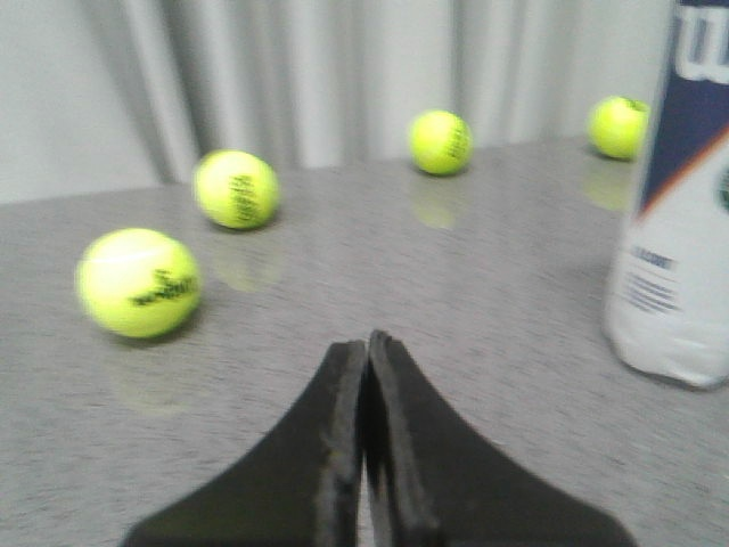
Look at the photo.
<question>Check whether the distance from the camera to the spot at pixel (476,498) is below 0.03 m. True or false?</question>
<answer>False.</answer>
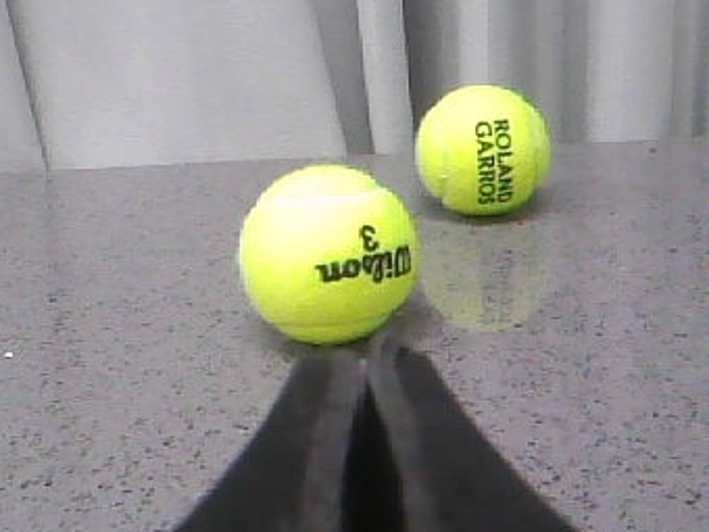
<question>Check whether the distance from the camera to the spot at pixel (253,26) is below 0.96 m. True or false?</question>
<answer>True.</answer>
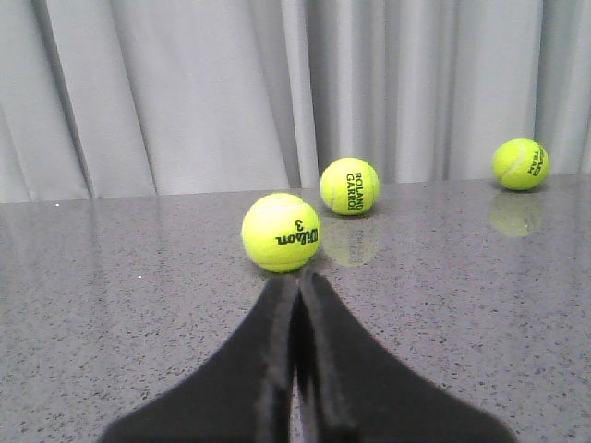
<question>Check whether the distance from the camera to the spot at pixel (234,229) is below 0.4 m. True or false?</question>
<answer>False.</answer>
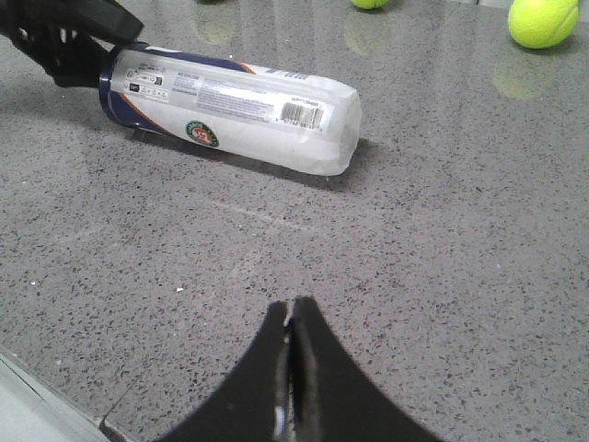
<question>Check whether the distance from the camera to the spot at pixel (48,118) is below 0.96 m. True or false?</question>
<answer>True.</answer>
